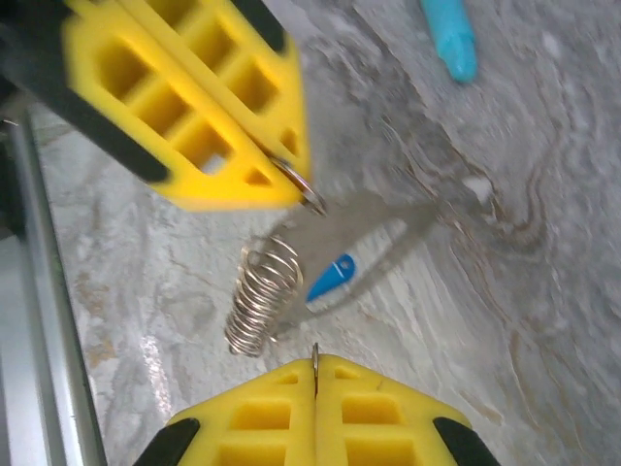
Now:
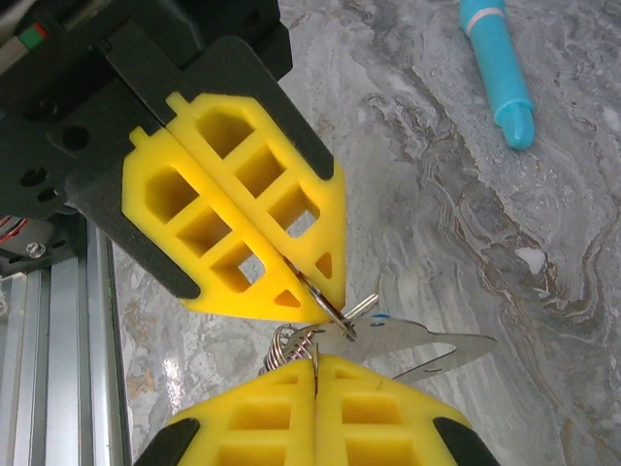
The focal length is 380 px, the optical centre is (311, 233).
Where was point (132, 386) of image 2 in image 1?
[91, 356]
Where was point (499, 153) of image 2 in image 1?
[444, 88]
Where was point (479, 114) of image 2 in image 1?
[423, 49]
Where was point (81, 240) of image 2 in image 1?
[17, 218]
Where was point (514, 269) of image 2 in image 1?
[463, 199]
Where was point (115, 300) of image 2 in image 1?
[64, 274]
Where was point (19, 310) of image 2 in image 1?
out of view
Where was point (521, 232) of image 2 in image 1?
[468, 163]
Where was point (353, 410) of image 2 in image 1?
on the gripper
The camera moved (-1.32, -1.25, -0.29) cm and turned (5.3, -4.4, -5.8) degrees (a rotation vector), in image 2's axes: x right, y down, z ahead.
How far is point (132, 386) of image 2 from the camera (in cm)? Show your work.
Same point in image 1: (91, 356)
Lens distortion: small
Without the rotation = (91, 356) rotated by (-5.3, 4.4, 5.8) degrees = (109, 368)
Disparity in x = 109 - 132 = -23 px
Pixels from centre = 109 - 311 = -202 px
Depth = (focal length × move right - pixels from centre × move ahead) / disparity = (380 × (-1.32) - (-202) × (-0.29)) / (-23) = (-501.6 - 58.58) / (-23) = -560.18 / (-23) = 24.4 cm
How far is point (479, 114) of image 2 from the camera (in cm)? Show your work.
Same point in image 1: (423, 49)
Lens distortion: small
Without the rotation = (423, 49) rotated by (-5.3, 4.4, 5.8) degrees = (467, 100)
Disparity in y = 100 - 114 = -14 px
Pixels from centre = 100 - 233 = -133 px
Depth = (focal length × move down - pixels from centre × move ahead) / disparity = (380 × (-1.25) - (-133) × (-0.29)) / (-14) = (-475 - 38.57) / (-14) = -513.57 / (-14) = 36.7 cm
